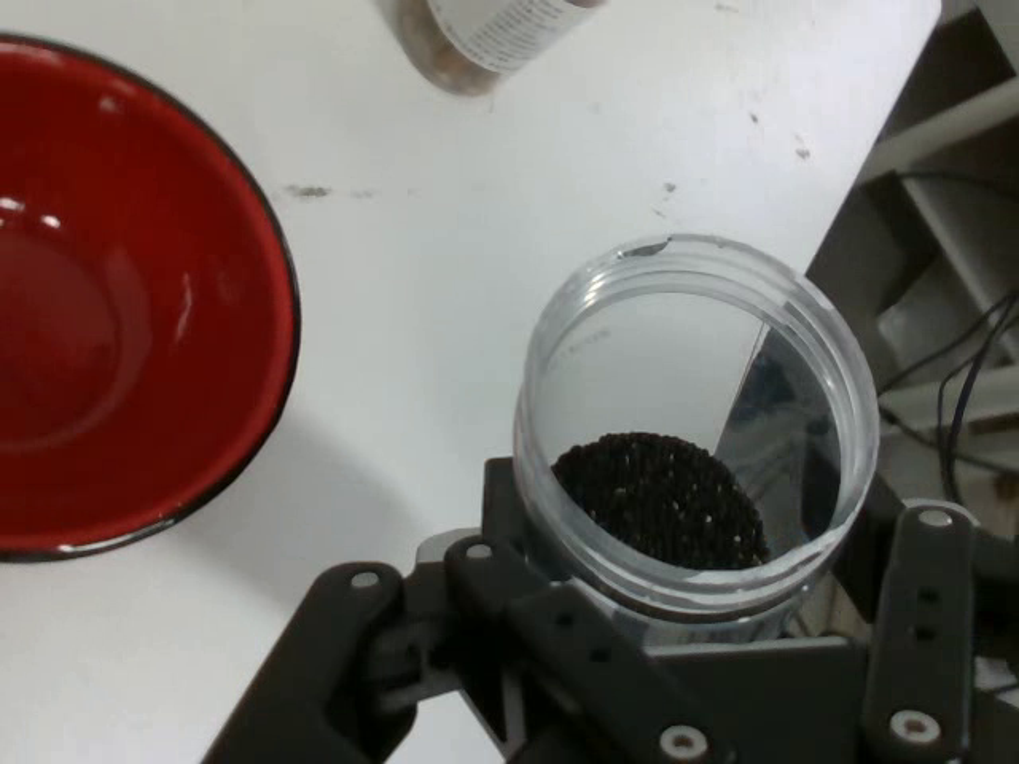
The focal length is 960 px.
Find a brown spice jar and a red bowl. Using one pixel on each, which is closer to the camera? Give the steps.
Brown spice jar: at (478, 40), depth ≈ 41.4 cm
Red bowl: at (110, 303), depth ≈ 33.3 cm
Compare the depths: 33.3 < 41.4
Closer: red bowl
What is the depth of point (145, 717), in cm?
32.8
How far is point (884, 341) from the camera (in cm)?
155.5
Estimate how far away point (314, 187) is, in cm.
40.0
